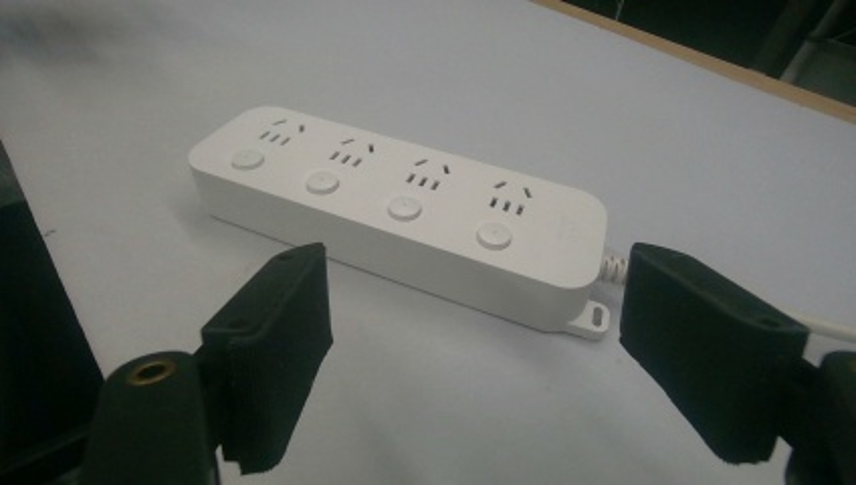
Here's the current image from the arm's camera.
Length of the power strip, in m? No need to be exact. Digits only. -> 0.20
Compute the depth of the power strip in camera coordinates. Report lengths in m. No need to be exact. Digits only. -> 0.19
